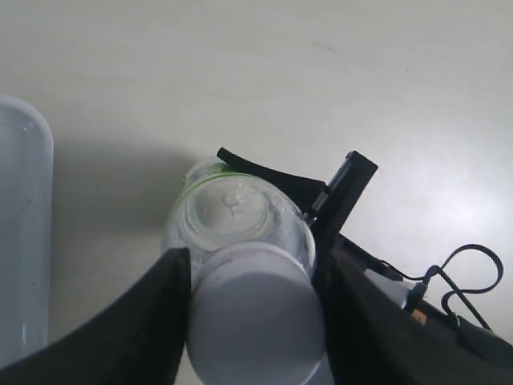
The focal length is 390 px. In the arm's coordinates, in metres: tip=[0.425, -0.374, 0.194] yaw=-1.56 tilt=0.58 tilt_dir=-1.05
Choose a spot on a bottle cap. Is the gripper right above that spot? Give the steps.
Bottle cap: at (255, 313)
Going straight down, the gripper lands at: (120, 195)
Error right in the picture ≈ -0.015 m (measured parallel to the ground, though from here the point appears right of the landing spot)
Error up in the picture ≈ 0.001 m
Picture right, in the arm's axes = (cos(yaw), sin(yaw)) = (cos(-1.56), sin(-1.56)) = (0.011, -1.000)
Picture up, in the arm's axes = (-sin(yaw), cos(yaw)) = (1.000, 0.011)
Move = error right * picture right + error up * picture up = -0.015 * (0.011, -1.000) + 0.001 * (1.000, 0.011) = (0.001, 0.015) m
Goal = tip + move = (0.425, -0.374) + (0.001, 0.015) = (0.426, -0.359) m
Distance to move = sqrt(0.001^2 + 0.015^2) = 0.015 m
Lined up (within 0.02 m)? 0.015 < 0.02, so yes
